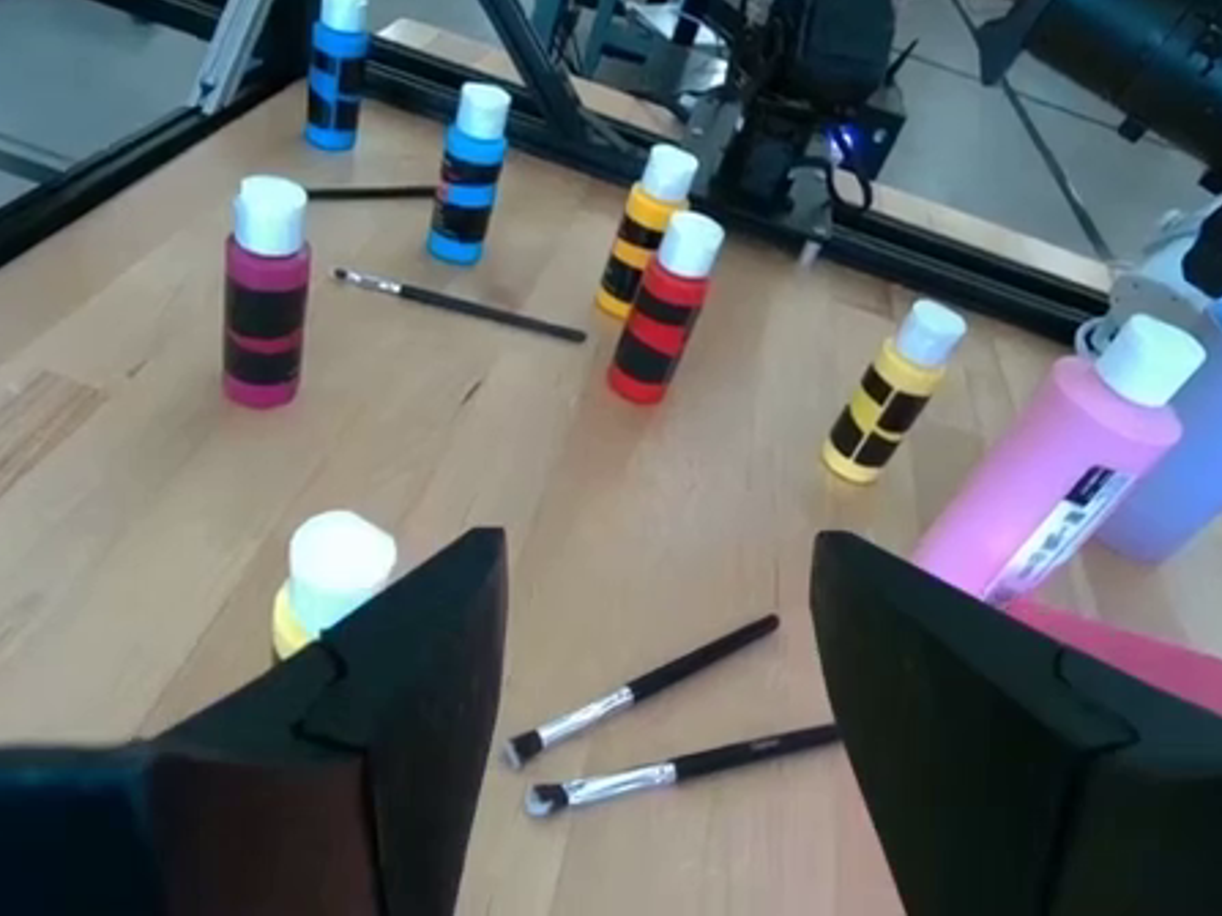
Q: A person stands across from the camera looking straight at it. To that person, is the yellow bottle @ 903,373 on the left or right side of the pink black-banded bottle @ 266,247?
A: left
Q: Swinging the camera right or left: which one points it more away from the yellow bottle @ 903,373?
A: left
